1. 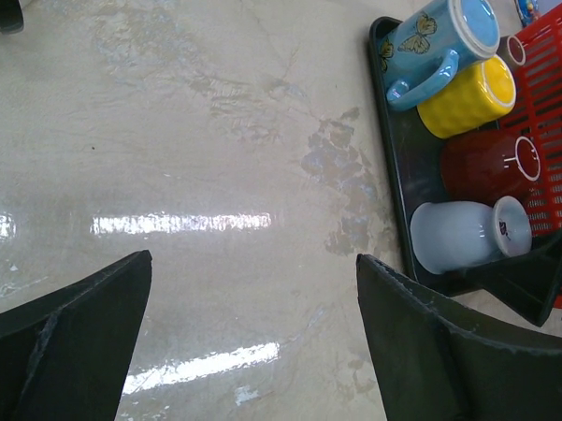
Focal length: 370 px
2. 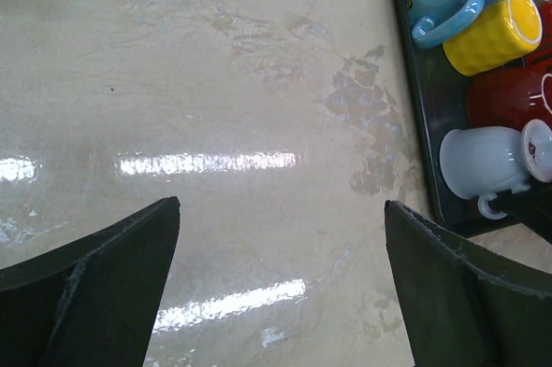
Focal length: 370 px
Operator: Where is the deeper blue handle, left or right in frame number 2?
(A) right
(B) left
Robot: (A)
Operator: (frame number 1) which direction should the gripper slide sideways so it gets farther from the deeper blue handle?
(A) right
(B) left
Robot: (B)
